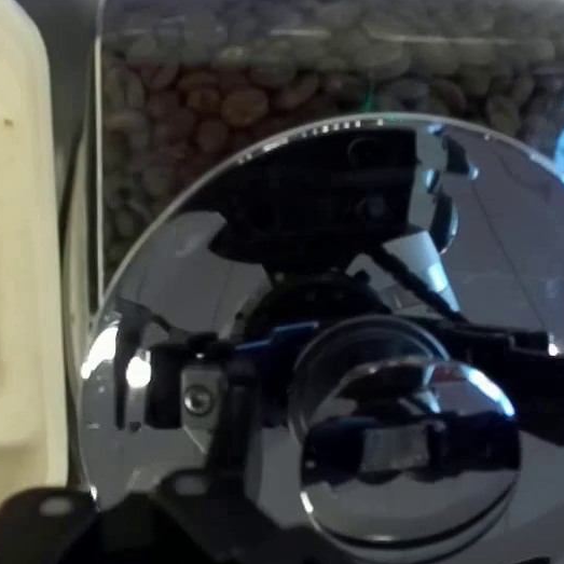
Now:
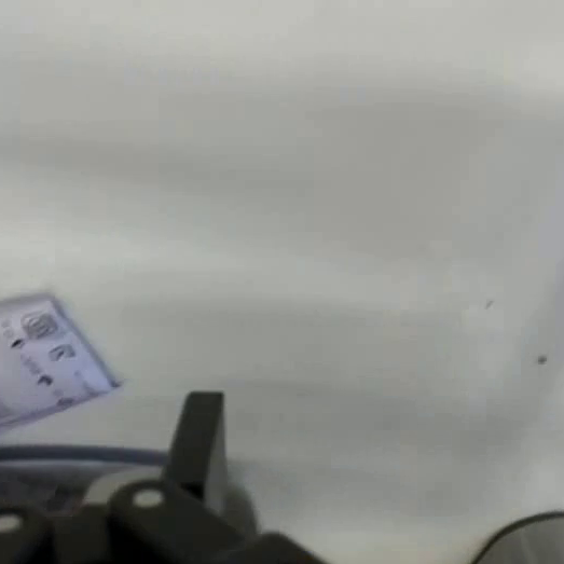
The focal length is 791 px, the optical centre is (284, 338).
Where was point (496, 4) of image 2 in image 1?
out of view
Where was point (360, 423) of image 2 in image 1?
out of view
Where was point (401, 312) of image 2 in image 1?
out of view
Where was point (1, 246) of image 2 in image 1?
out of view
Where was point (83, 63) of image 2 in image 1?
out of view
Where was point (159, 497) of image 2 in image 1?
on the gripper
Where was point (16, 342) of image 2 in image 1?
out of view
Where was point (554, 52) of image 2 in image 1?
out of view
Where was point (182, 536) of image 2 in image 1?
on the gripper
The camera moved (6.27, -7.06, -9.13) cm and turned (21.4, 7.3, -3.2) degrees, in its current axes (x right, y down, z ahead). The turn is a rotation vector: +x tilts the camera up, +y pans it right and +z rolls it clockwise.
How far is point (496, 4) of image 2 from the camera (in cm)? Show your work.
Same point in image 1: out of view, so can't triangulate
Depth ≈ 23.2 cm
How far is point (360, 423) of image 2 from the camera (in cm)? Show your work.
Same point in image 1: out of view, so can't triangulate
Depth ≈ 36.4 cm
